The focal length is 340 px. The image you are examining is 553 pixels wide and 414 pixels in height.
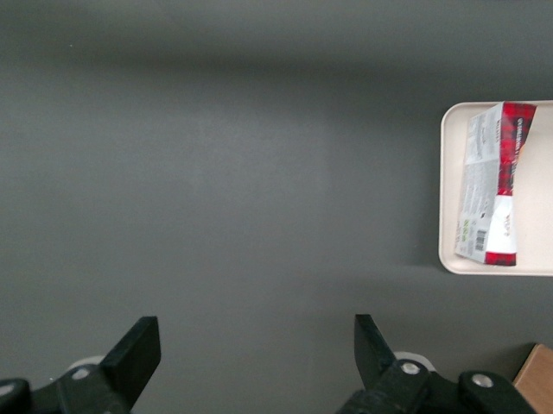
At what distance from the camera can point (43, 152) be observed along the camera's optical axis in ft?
1.93

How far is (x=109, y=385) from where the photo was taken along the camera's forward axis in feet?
0.33

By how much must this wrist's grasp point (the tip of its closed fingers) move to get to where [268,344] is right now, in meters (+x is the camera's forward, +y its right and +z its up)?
(0.400, -0.006, -0.172)

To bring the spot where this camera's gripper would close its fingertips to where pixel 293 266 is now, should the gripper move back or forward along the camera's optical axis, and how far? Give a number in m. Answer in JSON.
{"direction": "forward", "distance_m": 0.390}

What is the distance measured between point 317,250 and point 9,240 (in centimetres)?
55.1

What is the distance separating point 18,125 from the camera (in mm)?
590

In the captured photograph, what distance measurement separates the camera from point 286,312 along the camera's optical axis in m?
0.56

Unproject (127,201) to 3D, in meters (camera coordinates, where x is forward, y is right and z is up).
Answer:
(0.577, -0.262, 0.018)

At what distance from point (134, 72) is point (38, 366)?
55.6 centimetres

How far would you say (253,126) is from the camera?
0.55 metres

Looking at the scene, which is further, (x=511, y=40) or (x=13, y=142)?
(x=13, y=142)

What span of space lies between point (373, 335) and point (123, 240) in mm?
548

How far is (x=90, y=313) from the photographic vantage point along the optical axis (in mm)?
592

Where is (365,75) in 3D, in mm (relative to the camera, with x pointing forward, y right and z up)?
(530, 138, 217)

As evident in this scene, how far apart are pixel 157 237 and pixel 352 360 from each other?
1.272 ft

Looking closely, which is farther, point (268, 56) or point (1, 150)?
point (1, 150)

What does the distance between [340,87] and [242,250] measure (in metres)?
0.31

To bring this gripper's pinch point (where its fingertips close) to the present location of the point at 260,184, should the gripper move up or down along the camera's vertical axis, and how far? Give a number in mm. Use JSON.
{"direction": "up", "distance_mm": 98}

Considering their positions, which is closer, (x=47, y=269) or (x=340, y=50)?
(x=340, y=50)

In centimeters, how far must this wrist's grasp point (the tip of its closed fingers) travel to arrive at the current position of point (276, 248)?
39.2

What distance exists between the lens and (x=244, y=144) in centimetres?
55.3

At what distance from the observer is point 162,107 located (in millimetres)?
564

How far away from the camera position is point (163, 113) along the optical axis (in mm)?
564

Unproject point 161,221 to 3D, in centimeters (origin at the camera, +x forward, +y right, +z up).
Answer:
(57.2, -20.2, -1.7)

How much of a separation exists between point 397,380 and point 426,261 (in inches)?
18.89
